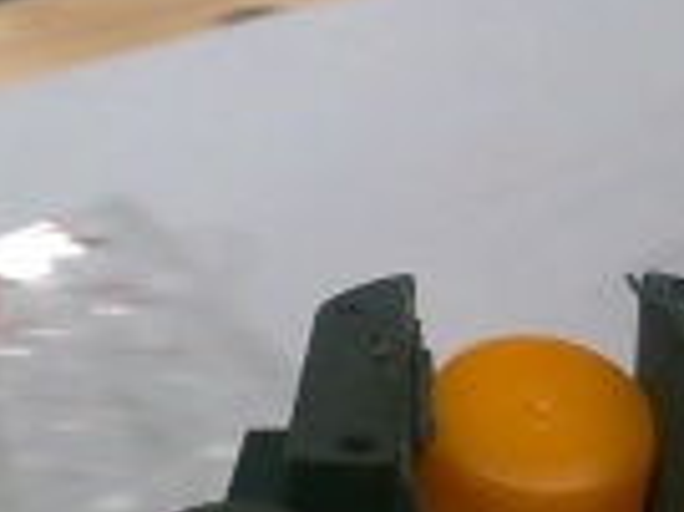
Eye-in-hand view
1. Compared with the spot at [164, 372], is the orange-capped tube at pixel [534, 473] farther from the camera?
no
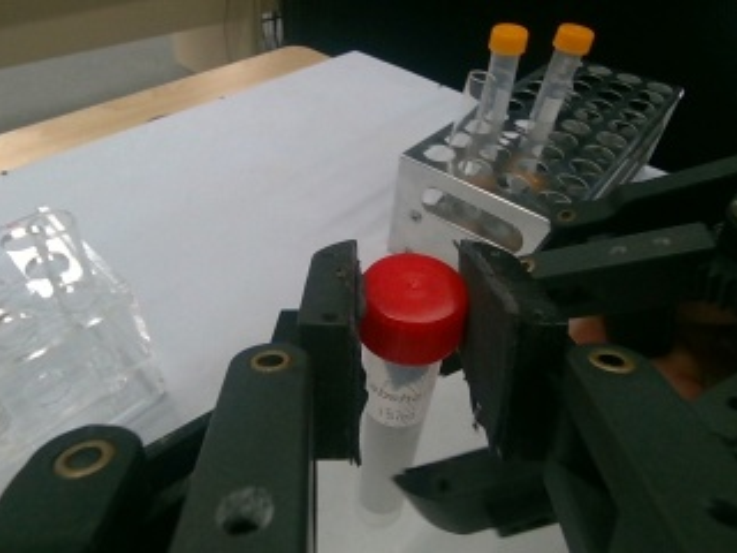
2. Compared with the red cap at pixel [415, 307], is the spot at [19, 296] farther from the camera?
yes
